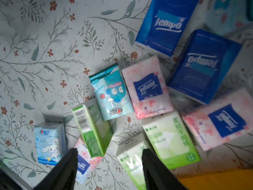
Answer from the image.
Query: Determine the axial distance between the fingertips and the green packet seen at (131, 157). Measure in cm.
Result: Approximately 4.6 cm
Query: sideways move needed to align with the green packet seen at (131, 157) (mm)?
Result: 32 mm right
